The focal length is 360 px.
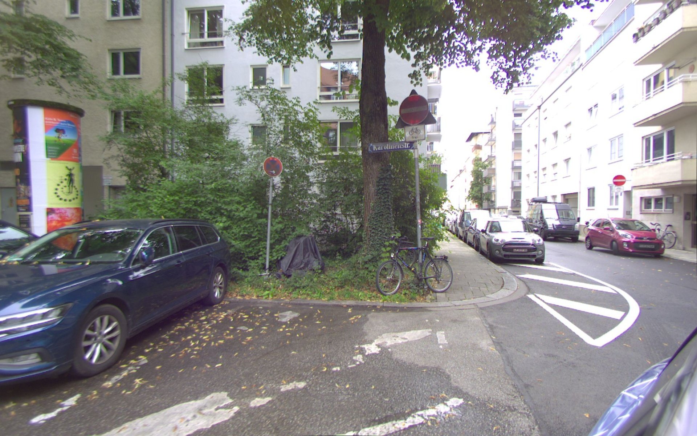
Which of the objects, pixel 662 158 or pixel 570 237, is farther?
pixel 570 237

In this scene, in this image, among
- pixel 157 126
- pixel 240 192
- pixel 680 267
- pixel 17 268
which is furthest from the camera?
pixel 680 267

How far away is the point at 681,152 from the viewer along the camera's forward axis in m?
14.0

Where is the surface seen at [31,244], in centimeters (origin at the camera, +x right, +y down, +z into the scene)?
(-377, 36, 435)

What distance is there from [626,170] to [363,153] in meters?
20.5

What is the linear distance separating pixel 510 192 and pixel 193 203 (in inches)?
2059

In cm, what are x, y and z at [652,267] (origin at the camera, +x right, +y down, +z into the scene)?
(881, 148, 1030)

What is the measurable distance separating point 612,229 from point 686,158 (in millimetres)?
3507

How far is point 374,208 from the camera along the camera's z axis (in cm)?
769

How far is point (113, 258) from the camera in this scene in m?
4.07

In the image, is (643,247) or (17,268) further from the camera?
(643,247)

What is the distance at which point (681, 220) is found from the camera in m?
15.8

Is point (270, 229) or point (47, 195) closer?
point (270, 229)

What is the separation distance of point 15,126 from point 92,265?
24.9 ft

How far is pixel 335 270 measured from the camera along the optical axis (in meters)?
7.76

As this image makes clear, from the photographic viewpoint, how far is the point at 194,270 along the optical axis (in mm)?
5375

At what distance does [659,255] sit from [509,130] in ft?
143

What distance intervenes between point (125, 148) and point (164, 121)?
1160 millimetres

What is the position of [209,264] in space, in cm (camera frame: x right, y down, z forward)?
(-219, 79, 588)

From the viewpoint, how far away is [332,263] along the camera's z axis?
8.37m

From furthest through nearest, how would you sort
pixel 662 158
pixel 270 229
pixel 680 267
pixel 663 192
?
pixel 663 192 > pixel 662 158 > pixel 680 267 > pixel 270 229

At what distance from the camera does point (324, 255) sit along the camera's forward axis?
30.3 feet

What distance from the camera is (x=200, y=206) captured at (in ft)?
26.7
